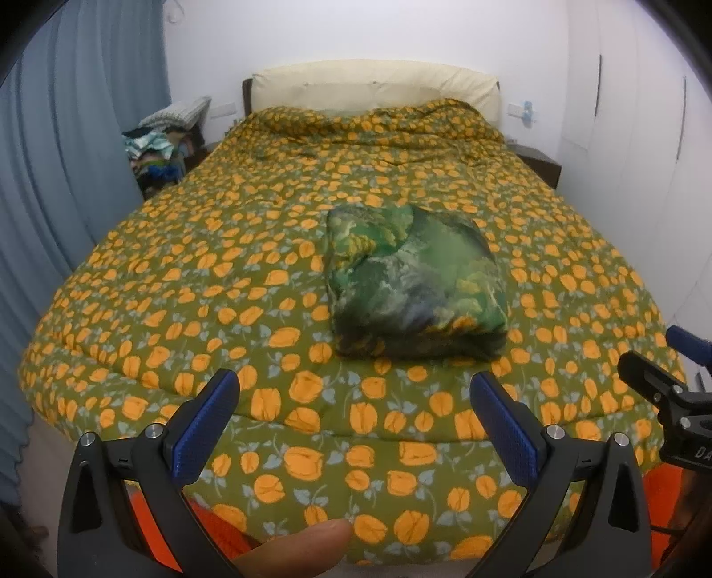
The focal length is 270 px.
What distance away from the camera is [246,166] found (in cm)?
110.3

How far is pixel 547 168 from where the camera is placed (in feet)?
4.311

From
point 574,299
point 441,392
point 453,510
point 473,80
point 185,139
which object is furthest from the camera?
point 185,139

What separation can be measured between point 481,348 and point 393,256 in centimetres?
18.2

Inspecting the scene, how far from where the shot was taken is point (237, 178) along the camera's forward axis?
0.972m

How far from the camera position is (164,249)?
622 mm

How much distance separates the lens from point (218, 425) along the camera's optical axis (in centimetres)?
8.6

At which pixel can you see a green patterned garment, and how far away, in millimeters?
(413, 284), 341 millimeters

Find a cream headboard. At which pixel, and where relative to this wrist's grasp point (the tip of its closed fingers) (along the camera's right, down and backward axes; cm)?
[374, 86], offset (12.5, -128.6, -117.2)

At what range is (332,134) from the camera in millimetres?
1209

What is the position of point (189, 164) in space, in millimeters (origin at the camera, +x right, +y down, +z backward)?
(-1257, -999, -1669)

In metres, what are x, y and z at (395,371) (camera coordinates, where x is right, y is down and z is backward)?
(0.060, 0.110, -0.380)

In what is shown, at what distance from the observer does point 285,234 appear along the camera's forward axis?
62.4cm

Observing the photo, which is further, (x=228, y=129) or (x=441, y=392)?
(x=228, y=129)

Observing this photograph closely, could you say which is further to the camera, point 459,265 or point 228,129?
point 228,129

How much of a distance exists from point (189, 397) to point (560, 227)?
3.278 ft

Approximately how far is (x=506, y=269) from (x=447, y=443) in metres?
0.391

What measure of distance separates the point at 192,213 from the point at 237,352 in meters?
0.636

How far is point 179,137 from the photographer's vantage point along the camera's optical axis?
4.869 feet
